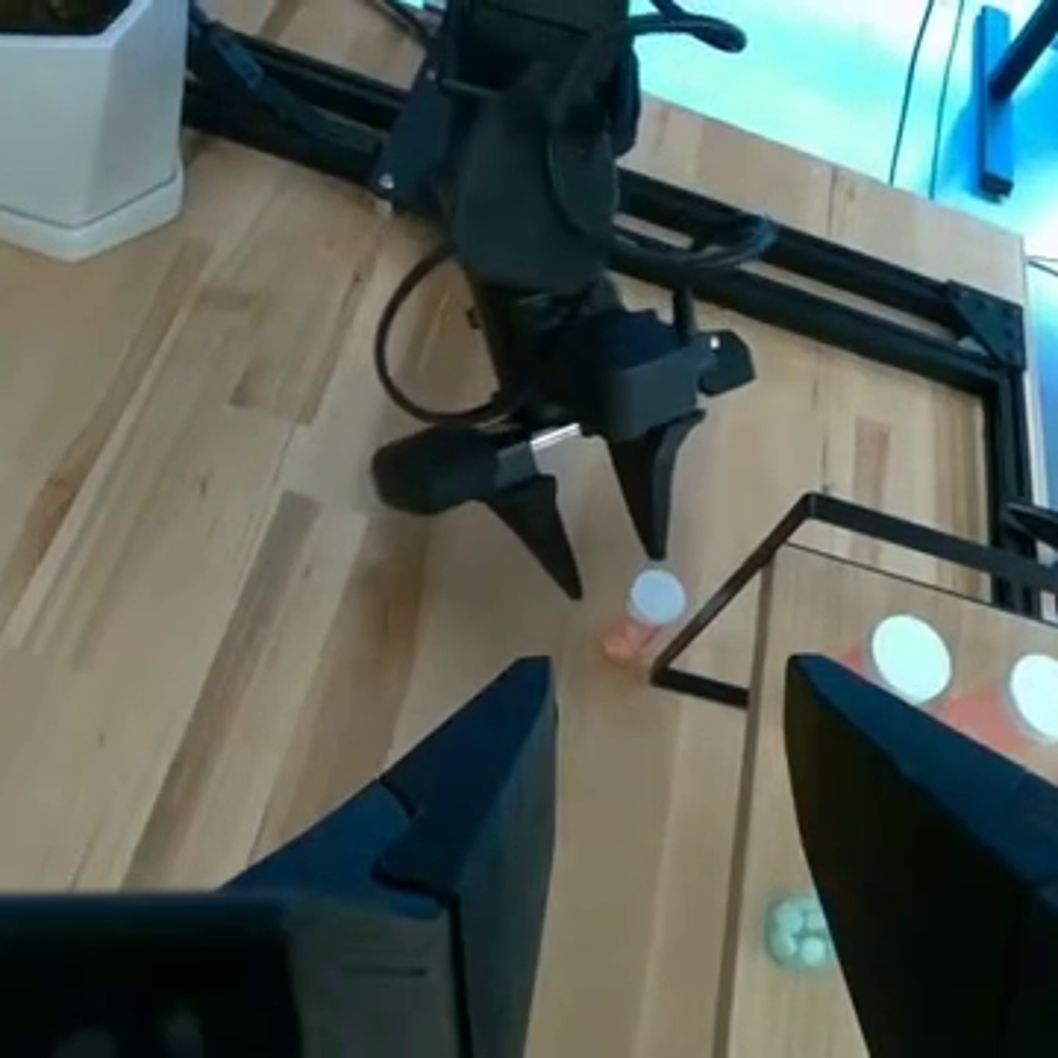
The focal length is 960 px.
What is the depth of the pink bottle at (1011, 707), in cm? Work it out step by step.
Real size: about 2.2 cm
Edges: (997, 682), (1034, 746)
Size in pixels = sqrt((1034 - 997)^2 + (746 - 682)^2) = 74 px
Distance = focal length * real size / size in pixels = 960 * 2.2 / 74 = 28.5 cm
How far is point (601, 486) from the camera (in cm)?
53.8
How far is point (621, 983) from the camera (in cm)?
41.9
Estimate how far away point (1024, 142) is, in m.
2.459
